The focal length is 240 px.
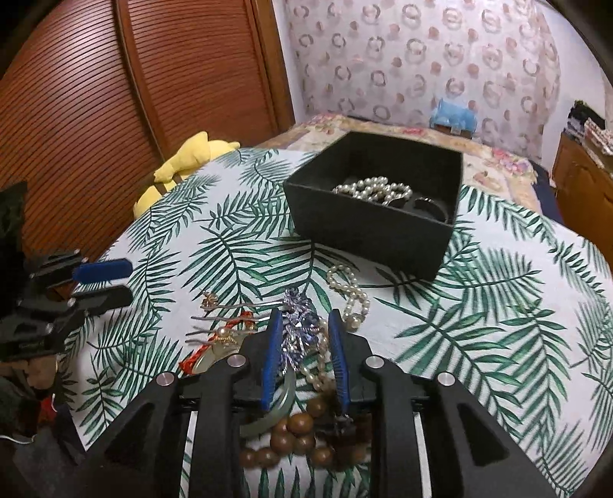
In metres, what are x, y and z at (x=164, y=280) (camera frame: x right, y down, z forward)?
(-0.143, 0.022, 0.209)

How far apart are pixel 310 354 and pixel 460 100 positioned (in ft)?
6.745

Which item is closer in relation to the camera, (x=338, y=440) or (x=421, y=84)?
(x=338, y=440)

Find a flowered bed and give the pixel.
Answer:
(383, 130)

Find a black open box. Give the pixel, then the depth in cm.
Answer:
[376,215], 14.5 cm

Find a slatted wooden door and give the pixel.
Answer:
[115, 96]

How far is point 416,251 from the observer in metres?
0.147

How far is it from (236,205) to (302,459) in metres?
0.260

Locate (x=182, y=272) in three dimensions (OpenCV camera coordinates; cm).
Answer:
(-12.2, 1.4, 21.3)

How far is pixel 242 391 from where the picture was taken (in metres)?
0.065

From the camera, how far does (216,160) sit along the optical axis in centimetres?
39.6

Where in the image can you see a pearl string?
[374, 190]

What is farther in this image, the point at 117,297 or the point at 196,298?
the point at 196,298

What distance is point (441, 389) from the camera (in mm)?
60

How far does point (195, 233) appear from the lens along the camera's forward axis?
0.252 meters

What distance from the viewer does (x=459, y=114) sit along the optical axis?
1263mm

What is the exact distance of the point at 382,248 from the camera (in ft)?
0.541

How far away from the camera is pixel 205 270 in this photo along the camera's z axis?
0.687ft

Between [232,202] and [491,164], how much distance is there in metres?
1.163

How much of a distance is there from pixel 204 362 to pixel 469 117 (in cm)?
205.8

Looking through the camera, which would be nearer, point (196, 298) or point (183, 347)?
point (183, 347)
